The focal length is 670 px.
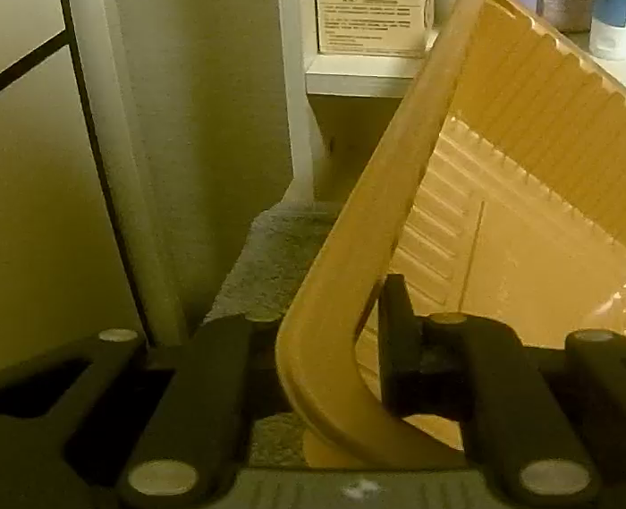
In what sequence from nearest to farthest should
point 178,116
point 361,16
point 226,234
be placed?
point 361,16
point 178,116
point 226,234

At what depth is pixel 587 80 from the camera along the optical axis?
31.0cm

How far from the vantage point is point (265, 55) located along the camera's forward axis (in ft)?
1.545

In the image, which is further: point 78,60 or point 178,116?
point 178,116

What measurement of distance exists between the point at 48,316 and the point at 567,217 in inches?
13.94

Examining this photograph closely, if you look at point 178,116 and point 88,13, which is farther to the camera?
point 178,116

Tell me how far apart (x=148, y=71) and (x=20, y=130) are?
13.3 cm

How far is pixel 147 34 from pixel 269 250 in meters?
0.208

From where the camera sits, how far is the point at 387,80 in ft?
1.162

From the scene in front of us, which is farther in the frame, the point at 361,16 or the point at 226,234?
the point at 226,234

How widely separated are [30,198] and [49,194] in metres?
0.023

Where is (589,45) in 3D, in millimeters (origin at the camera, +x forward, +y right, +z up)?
(374, 173, 126)

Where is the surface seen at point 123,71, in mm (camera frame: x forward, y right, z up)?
(470, -143, 132)

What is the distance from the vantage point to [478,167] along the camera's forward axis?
31.9 cm

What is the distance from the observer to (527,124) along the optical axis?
0.329 metres

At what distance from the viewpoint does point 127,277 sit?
0.566m

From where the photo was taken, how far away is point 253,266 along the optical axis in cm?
38.5

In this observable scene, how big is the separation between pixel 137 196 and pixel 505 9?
0.339 metres

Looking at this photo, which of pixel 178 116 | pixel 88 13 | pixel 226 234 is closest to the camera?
pixel 88 13

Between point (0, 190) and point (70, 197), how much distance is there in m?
0.081

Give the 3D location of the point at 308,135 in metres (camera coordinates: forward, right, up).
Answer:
(0.388, -0.003, 0.070)

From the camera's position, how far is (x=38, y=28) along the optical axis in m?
0.395

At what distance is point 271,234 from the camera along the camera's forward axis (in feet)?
1.331
